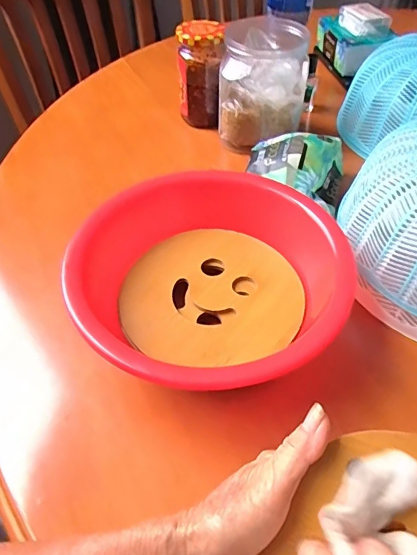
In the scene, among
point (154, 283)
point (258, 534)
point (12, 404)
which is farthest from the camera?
point (12, 404)

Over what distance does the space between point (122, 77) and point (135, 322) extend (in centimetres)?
51.9

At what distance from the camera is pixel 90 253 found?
1.244 ft

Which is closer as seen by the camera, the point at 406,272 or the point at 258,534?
the point at 258,534

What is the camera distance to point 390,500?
244 mm

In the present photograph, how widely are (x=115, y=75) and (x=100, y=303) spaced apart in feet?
1.72

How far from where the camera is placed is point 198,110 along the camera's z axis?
2.017 feet

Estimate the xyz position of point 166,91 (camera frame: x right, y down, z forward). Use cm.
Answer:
(-6.8, -30.2, 72.0)

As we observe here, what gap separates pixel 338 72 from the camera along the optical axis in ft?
2.40

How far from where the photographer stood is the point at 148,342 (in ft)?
1.21

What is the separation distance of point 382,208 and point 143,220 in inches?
8.44

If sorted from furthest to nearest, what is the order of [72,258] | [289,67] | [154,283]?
1. [289,67]
2. [154,283]
3. [72,258]

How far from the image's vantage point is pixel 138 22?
3.417ft

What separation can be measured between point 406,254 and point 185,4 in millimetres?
1013

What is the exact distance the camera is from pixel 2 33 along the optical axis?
0.88 metres

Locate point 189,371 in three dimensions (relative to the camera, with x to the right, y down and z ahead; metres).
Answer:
(-0.014, 0.066, 0.308)

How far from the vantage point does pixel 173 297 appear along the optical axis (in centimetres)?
39.8

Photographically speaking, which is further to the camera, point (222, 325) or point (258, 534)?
point (222, 325)

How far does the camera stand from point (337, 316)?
323 mm

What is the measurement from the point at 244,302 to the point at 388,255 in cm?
13.1

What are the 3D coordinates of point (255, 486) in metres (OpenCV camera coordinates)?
(0.027, 0.117, 0.248)

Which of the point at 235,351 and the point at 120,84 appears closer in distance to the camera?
the point at 235,351

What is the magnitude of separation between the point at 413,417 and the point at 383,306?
0.318ft
